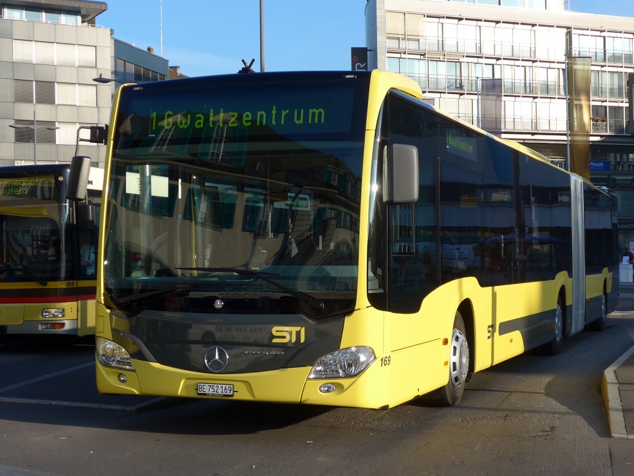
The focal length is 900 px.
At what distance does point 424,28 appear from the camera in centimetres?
6046

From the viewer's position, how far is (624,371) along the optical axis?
1040 cm

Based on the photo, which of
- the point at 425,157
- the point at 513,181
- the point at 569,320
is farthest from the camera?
the point at 569,320

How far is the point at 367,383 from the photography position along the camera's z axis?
6903mm

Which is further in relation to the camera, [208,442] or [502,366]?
[502,366]

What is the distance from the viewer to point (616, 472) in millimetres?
6241

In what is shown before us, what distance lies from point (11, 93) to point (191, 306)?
5874cm

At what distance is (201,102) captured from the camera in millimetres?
7598

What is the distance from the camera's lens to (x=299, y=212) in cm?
708

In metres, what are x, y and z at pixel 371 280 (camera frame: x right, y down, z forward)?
(0.43, 0.33, 7.00)

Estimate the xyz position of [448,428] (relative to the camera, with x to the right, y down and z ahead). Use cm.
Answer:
(117, 169, 792)

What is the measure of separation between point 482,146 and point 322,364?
13.8 ft

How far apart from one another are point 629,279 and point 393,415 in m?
35.6

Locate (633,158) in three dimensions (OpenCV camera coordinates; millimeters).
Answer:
(21970, -5508, 61832)

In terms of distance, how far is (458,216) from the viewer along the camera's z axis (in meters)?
8.99

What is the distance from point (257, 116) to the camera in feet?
24.2

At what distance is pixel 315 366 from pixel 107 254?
83.7 inches

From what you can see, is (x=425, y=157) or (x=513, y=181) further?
(x=513, y=181)

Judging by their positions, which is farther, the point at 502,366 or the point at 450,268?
the point at 502,366

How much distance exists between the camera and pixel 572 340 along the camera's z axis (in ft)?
53.7

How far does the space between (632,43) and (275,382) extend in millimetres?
62562

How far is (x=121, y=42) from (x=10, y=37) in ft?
26.0

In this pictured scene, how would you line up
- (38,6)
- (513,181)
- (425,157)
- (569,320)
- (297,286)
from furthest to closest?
(38,6), (569,320), (513,181), (425,157), (297,286)
